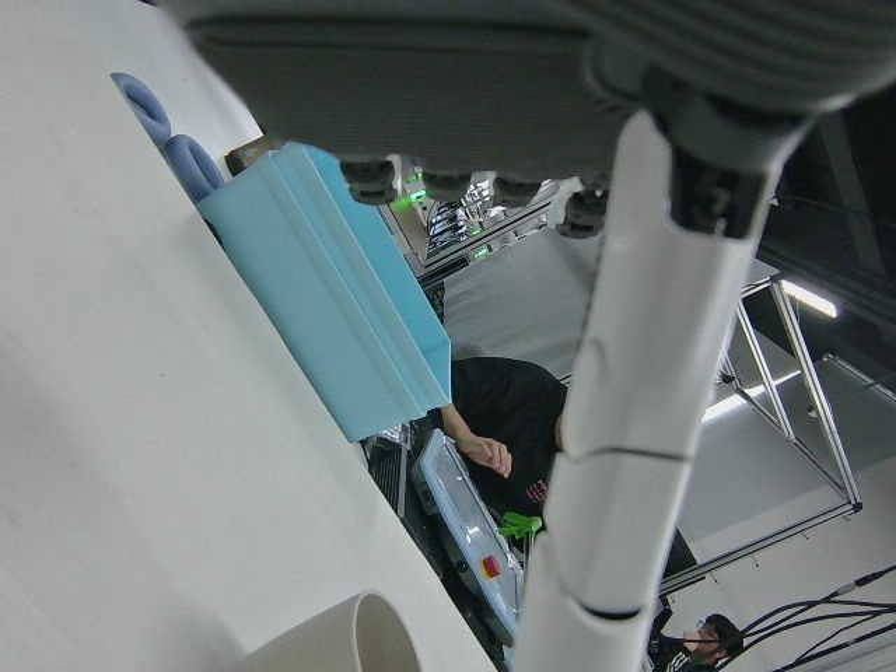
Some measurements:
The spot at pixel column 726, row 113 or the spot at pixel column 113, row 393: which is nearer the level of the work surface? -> The spot at pixel column 113, row 393
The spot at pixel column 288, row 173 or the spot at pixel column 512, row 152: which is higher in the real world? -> The spot at pixel column 512, row 152
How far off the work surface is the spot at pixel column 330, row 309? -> 5.8 cm
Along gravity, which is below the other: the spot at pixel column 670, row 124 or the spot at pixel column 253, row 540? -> The spot at pixel column 253, row 540
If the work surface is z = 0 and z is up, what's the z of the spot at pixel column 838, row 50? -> 30.3 cm
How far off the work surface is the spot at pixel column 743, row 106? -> 29.3 cm
